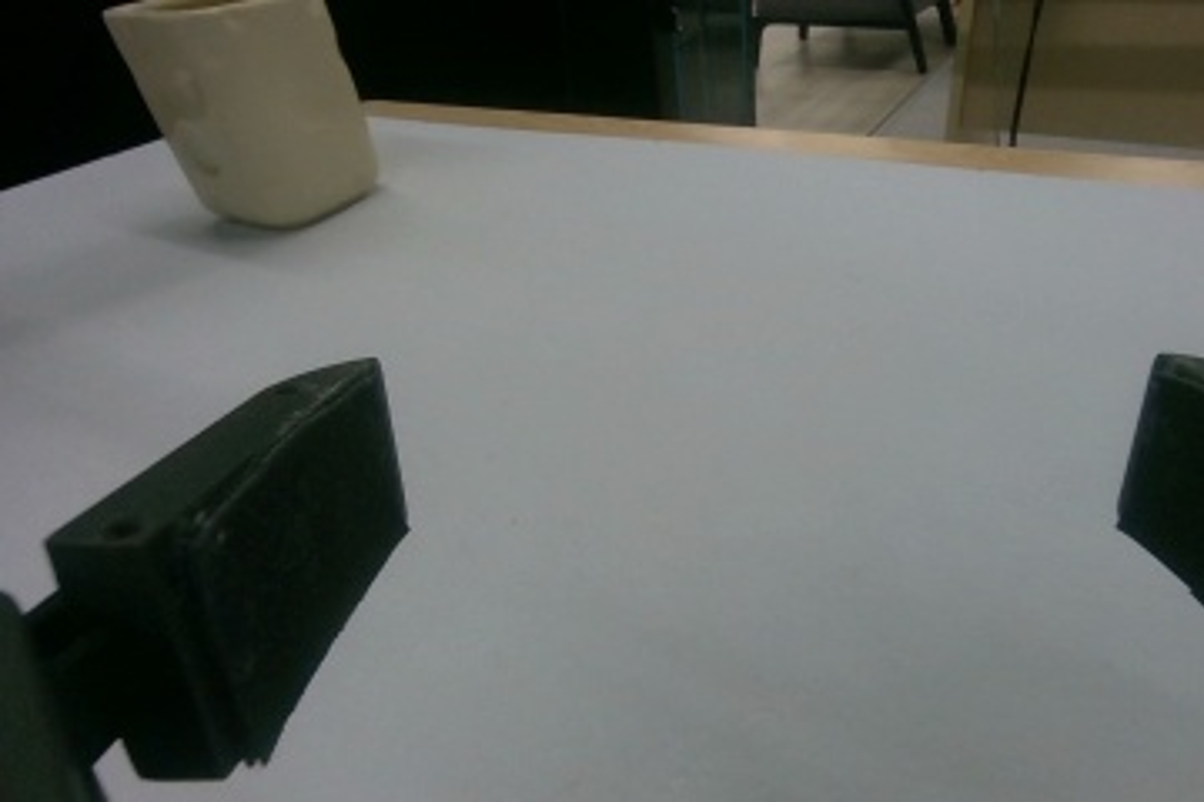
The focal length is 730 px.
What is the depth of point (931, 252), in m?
0.321
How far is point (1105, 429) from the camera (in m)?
0.219
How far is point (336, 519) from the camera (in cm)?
7.8
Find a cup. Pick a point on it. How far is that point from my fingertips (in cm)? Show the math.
Where the fingertips would meet: at (765, 443), depth ≈ 11.2 cm
Cup: at (239, 68), depth ≈ 34.5 cm
Ahead = object depth − fingertip depth = 34.5 − 11.2 = 23.3 cm
Right of the fingertips ≈ -23.3 cm
Down from the fingertips ≈ -16.6 cm
Total distance = √(ahead² + right² + down²) = √(23.3² + (-23.3)² + (-16.6)²) = 36.9 cm
